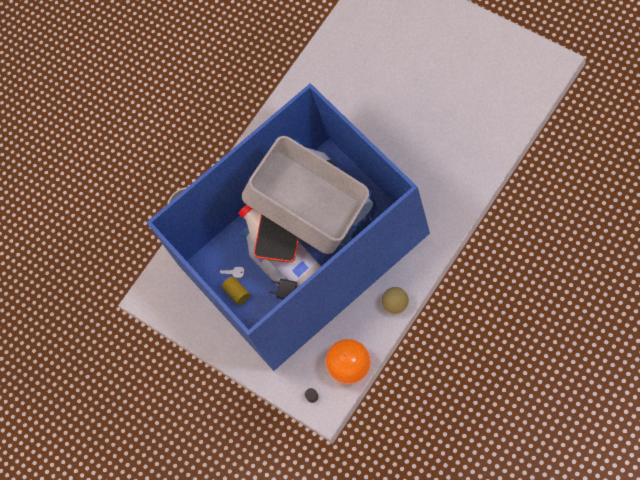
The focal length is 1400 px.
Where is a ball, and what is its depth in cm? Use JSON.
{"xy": [395, 300], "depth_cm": 260.8}
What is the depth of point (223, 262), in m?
2.75
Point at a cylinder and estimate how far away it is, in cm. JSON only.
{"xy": [235, 290], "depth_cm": 268.7}
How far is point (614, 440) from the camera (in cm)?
330.8
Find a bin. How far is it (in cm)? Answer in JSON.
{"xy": [305, 194], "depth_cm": 255.6}
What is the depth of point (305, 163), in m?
2.57
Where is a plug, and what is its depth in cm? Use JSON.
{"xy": [284, 288], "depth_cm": 258.0}
